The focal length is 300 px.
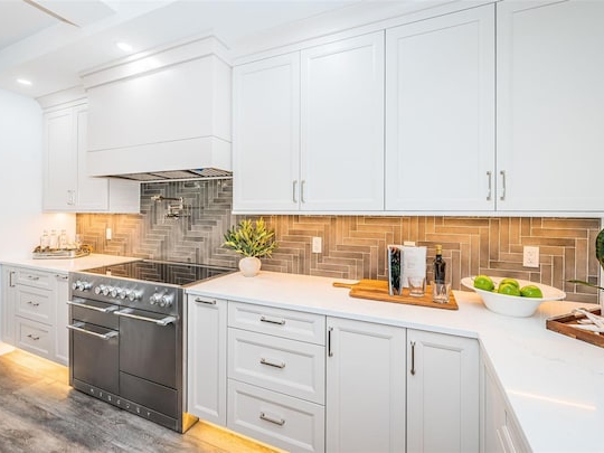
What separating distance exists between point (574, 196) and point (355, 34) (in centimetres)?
141

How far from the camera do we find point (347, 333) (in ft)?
4.82

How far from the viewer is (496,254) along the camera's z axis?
1.75 metres

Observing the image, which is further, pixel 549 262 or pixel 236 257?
pixel 236 257

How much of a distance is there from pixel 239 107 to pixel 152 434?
2.22 metres

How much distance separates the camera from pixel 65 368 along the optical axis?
109 inches

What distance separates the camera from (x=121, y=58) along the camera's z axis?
2261mm

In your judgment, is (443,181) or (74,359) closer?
(443,181)

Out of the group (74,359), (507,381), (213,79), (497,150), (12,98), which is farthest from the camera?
(12,98)

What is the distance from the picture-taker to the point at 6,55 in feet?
8.17

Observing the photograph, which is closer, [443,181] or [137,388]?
[443,181]

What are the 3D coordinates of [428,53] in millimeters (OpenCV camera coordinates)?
(677, -923, 1570)

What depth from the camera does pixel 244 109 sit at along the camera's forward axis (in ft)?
6.79

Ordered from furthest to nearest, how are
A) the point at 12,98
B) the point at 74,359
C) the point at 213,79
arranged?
the point at 12,98 > the point at 74,359 > the point at 213,79

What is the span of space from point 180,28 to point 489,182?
205 cm

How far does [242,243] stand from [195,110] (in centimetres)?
97

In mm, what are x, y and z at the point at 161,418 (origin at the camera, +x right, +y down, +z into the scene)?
(-908, 1247, 1947)

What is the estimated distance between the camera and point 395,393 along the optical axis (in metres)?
1.36

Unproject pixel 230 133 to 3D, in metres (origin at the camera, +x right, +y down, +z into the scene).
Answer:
(-0.51, -0.66, 2.14)

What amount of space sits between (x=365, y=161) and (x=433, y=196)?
426mm

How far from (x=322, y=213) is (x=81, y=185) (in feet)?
8.17

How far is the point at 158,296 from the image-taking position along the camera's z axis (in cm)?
191

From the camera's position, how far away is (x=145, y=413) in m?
2.00
